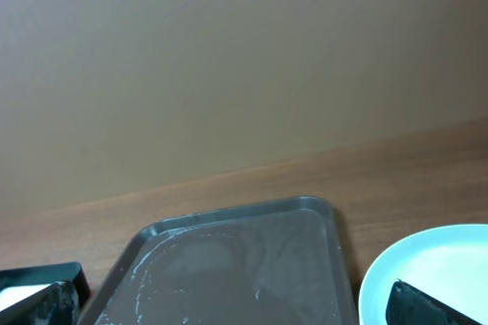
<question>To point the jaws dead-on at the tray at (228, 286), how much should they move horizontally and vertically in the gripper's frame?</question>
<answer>7 millimetres left, then 190 millimetres down</answer>
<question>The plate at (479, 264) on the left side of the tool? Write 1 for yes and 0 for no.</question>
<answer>0</answer>
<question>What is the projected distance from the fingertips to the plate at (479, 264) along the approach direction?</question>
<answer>150 millimetres</answer>
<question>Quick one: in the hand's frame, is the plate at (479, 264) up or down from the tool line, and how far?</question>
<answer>113 millimetres down</answer>
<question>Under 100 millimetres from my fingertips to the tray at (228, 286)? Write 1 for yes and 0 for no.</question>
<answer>0</answer>
